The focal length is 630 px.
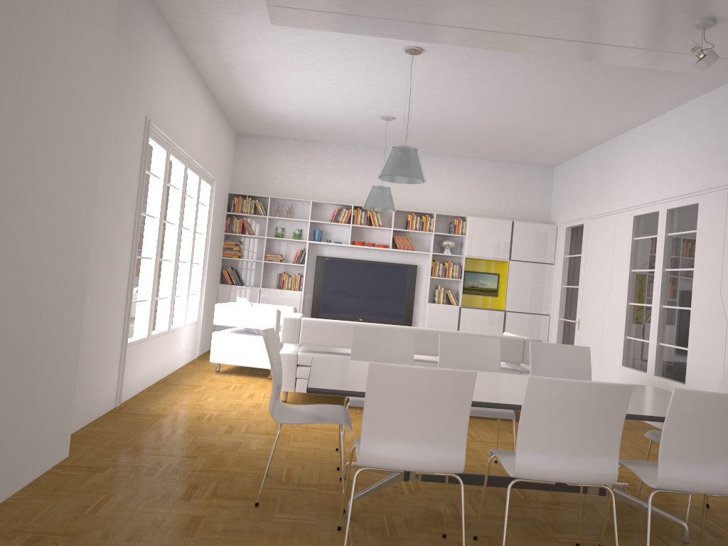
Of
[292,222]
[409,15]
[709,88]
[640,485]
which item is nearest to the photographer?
[640,485]

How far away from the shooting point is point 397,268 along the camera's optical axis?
1034cm

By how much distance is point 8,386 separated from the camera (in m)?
3.11

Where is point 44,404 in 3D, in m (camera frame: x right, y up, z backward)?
(-1.80, -0.82, -3.55)

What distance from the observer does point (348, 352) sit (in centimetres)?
651

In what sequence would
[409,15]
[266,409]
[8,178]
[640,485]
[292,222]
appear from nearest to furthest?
[8,178] → [640,485] → [409,15] → [266,409] → [292,222]

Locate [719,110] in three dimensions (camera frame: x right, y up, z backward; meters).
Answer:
(3.49, 1.46, -6.19)

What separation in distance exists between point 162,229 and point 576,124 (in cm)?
519

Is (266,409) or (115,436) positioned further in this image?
(266,409)

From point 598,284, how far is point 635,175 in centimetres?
158

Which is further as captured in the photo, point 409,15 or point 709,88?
point 709,88

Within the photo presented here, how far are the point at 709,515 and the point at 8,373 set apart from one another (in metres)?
4.17

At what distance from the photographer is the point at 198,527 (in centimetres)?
308

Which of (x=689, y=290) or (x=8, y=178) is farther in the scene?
(x=689, y=290)

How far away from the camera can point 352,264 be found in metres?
10.3

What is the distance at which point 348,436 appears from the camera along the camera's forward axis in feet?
16.9

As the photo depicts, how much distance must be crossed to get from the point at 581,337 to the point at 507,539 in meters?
6.12

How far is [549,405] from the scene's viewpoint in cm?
277

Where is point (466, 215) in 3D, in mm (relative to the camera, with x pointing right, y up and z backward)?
(1715, 752, -10594)

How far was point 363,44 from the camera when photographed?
597 centimetres

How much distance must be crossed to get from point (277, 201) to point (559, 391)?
26.4 ft

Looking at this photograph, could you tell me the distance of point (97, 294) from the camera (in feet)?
15.5

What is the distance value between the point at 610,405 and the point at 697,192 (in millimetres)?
4468
